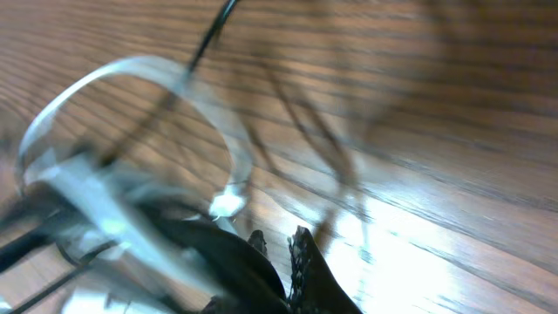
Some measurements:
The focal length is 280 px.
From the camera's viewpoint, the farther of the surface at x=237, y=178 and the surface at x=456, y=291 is the surface at x=237, y=178.
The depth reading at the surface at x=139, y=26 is 185 millimeters.
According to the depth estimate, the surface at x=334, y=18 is 121 millimeters from the camera.
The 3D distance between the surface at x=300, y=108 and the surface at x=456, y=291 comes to 106 millimeters.
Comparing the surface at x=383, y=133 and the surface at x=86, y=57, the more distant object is the surface at x=86, y=57.
